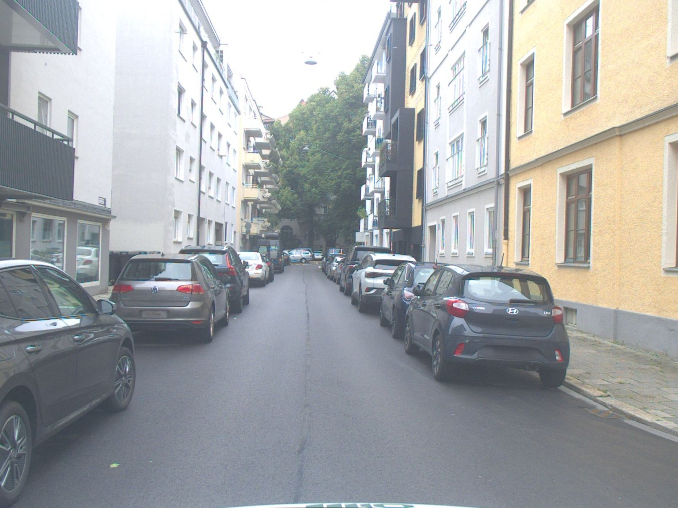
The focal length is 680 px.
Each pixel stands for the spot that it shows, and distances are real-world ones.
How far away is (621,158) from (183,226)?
2435 centimetres

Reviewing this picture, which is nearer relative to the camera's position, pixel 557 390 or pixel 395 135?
pixel 557 390

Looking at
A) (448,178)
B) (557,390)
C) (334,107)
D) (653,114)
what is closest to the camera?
(557,390)

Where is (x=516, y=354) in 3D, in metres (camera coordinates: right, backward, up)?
(2.24, -8.66, -1.21)

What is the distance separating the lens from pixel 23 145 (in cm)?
1078

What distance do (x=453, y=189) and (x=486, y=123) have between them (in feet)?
14.5

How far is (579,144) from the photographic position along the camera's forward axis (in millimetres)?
14598

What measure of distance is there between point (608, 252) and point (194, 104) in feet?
89.5

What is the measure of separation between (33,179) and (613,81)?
10.9 metres

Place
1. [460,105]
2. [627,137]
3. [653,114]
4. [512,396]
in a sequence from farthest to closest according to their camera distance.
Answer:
[460,105], [627,137], [653,114], [512,396]

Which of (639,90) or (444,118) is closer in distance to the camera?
(639,90)

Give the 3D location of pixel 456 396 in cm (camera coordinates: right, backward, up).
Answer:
(140, -823, -163)

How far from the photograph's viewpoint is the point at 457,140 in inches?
1055

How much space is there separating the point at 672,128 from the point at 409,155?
84.2ft

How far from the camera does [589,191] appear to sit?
48.0 feet

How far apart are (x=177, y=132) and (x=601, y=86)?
21.7 metres

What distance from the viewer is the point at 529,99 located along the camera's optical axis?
62.6 ft

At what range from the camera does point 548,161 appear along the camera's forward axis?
54.6ft

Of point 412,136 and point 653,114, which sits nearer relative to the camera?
point 653,114

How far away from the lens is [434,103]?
31693mm

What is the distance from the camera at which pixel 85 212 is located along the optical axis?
60.1ft

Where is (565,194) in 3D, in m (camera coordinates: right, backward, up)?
(5.21, -15.89, 1.30)

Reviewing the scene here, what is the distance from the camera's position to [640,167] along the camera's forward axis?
12336 mm
